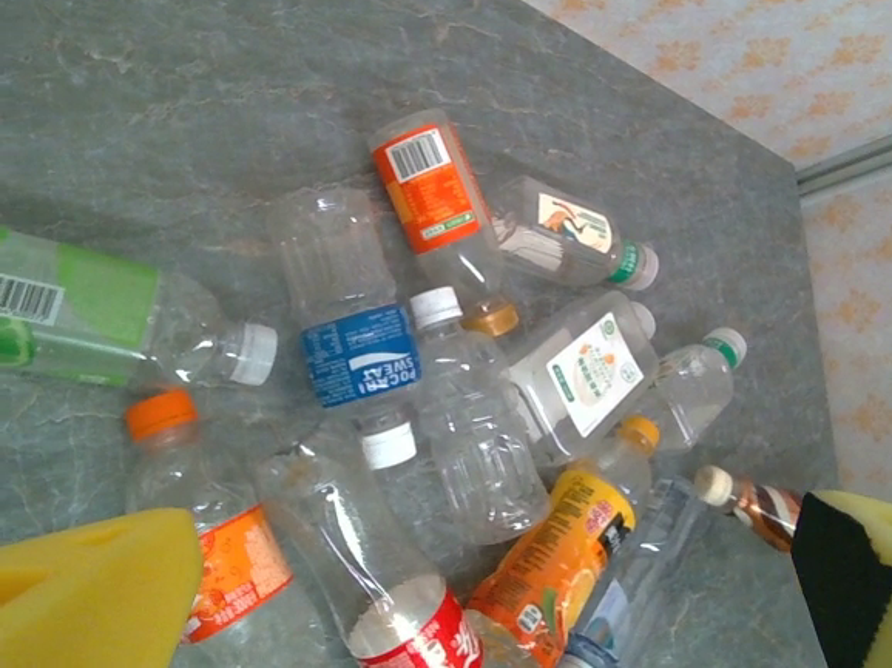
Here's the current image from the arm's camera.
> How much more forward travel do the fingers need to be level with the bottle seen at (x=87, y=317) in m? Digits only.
0.159
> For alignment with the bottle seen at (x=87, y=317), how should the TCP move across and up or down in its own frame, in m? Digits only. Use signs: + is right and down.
-0.176, 0.048
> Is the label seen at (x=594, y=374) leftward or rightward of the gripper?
right
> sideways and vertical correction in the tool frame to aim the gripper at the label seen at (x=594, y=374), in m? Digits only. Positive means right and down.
0.074, 0.174
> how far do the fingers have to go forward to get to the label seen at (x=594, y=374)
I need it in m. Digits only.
0.313
